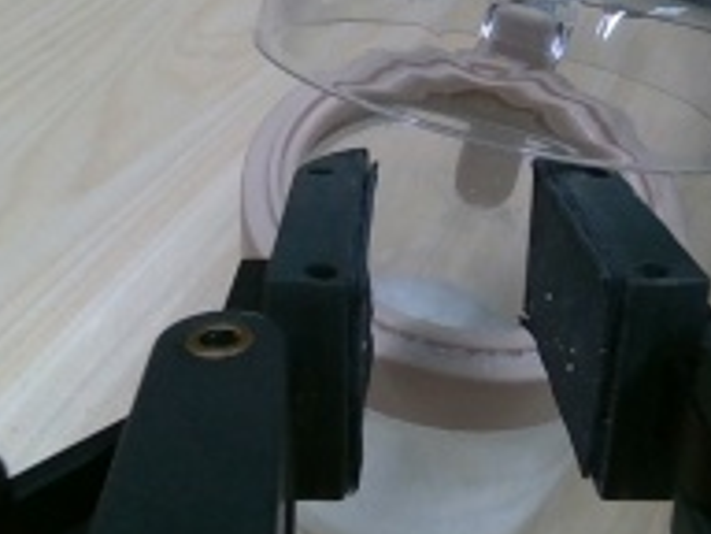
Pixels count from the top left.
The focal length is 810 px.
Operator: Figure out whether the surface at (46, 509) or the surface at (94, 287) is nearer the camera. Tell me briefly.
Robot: The surface at (46, 509) sits closer.
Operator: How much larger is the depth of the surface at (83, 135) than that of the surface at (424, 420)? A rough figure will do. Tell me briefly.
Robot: About 14 cm further away.
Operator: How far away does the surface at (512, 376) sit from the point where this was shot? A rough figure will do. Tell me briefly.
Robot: The camera is 12 cm from the surface at (512, 376).
